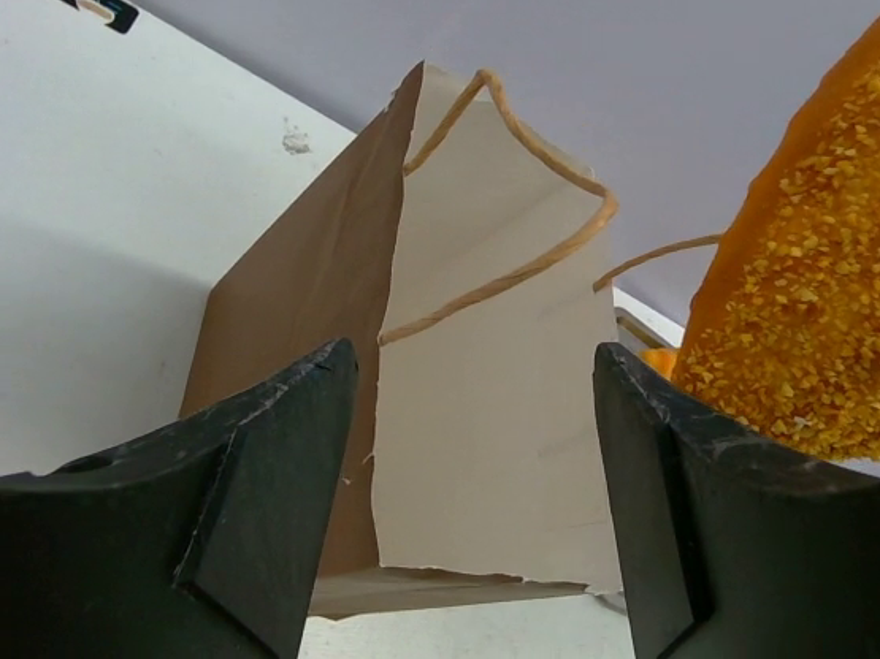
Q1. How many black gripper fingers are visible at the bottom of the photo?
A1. Two fingers.

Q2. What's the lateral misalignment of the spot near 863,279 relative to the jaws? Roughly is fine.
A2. Best guess: 9 centimeters to the right.

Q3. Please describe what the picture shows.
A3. A brown paper bag with twisted handles lies on a white surface between black gripper fingers, with a rough, crumb-textured orange object close to the camera on the right.

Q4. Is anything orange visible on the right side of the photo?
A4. Yes, there is.

